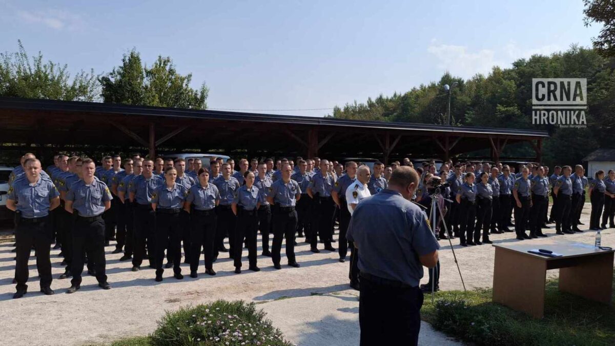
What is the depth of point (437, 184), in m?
6.281
